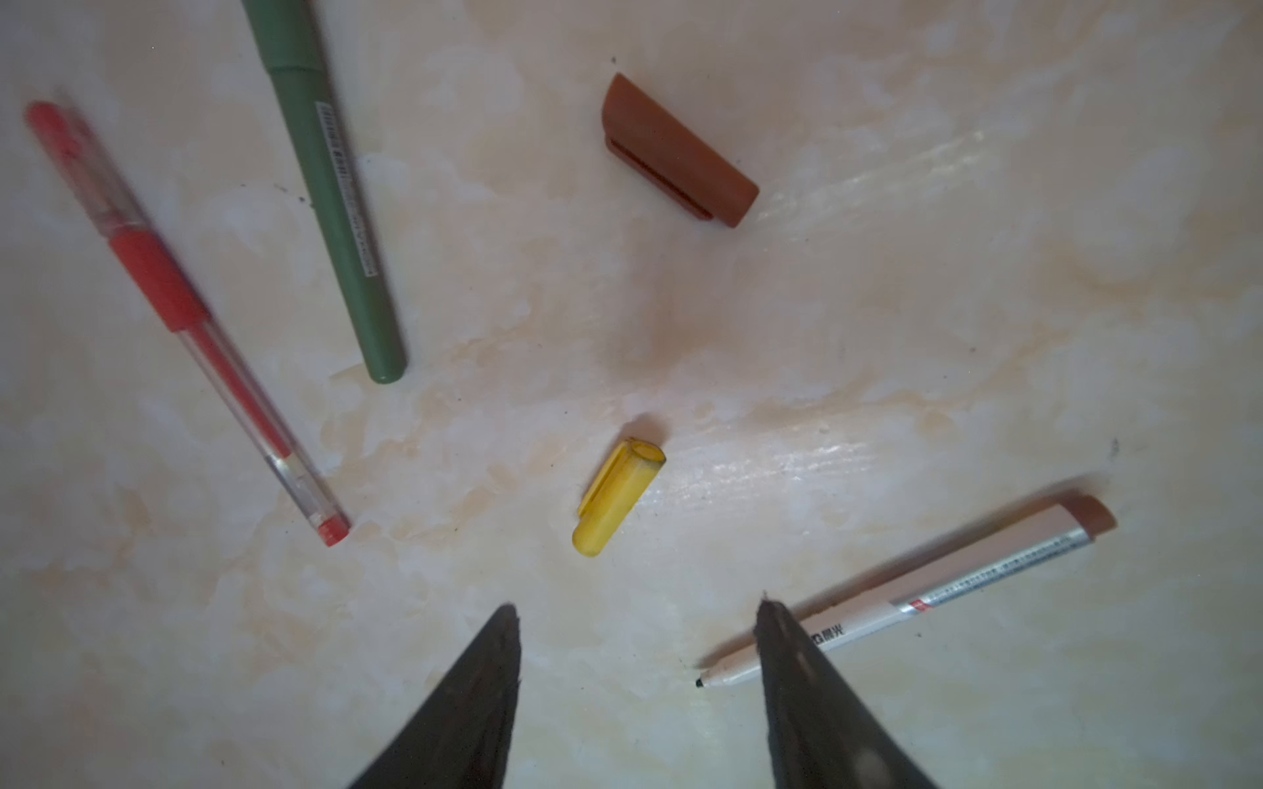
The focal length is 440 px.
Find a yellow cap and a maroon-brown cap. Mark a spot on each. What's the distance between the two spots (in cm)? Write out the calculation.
Yellow cap: at (633, 464), depth ≈ 13.4 cm
Maroon-brown cap: at (651, 141), depth ≈ 10.8 cm
Offset across the image ≈ 7.8 cm
Depth offset = 13.4 - 10.8 = 2.6 cm
Distance = √(offset across the image² + depth offset²) = √(7.8² + 2.6²) = 8.2 cm
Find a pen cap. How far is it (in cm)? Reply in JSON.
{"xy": [283, 25], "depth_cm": 11.4}
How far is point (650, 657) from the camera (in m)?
0.167
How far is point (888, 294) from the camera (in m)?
0.118
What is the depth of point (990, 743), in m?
0.155
